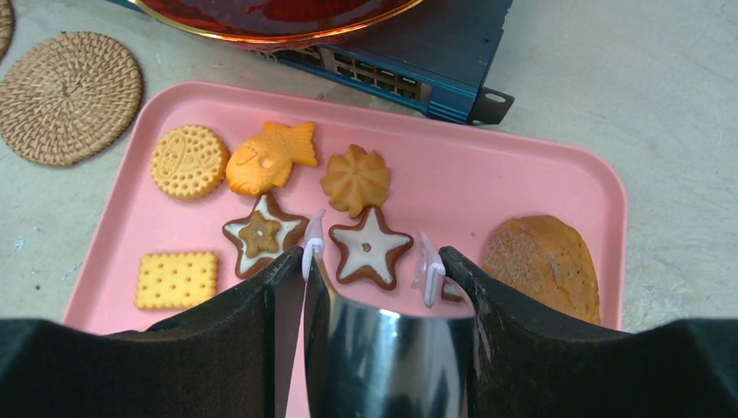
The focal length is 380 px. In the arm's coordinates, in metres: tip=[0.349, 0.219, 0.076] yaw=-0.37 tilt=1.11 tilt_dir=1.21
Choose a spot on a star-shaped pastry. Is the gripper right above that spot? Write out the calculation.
Star-shaped pastry: at (372, 246)
Spot straight below the gripper: (376, 267)
Gap right in the image ≈ -0.003 m
Gap up in the image ≈ 0.013 m
Image right, in the arm's axes = (cos(yaw), sin(yaw)) = (cos(-0.37), sin(-0.37)) = (0.932, -0.362)
Image up, in the arm's axes = (-sin(yaw), cos(yaw)) = (0.362, 0.932)
Move = gap right * image right + gap up * image up = -0.003 * (0.932, -0.362) + 0.013 * (0.362, 0.932) = (0.002, 0.013) m
Goal = tip + move = (0.349, 0.219) + (0.002, 0.013) = (0.351, 0.232) m
Length of the move = sqrt(0.002^2 + 0.013^2) = 0.013 m
Lined up (within 0.02 m)? 0.013 < 0.02, so yes
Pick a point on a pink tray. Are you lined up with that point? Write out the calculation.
Pink tray: at (478, 176)
Spot straight below the gripper: (376, 267)
Gap right in the image ≈ 0.062 m
Gap up in the image ≈ 0.057 m
Image right, in the arm's axes = (cos(yaw), sin(yaw)) = (cos(-0.37), sin(-0.37)) = (0.932, -0.362)
Image up, in the arm's axes = (-sin(yaw), cos(yaw)) = (0.362, 0.932)
Move = gap right * image right + gap up * image up = 0.062 * (0.932, -0.362) + 0.057 * (0.362, 0.932) = (0.078, 0.031) m
Goal = tip + move = (0.349, 0.219) + (0.078, 0.031) = (0.427, 0.250) m
Length of the move = sqrt(0.078^2 + 0.031^2) = 0.084 m
Lined up (within 0.02 m)? 0.084 >= 0.02, so no
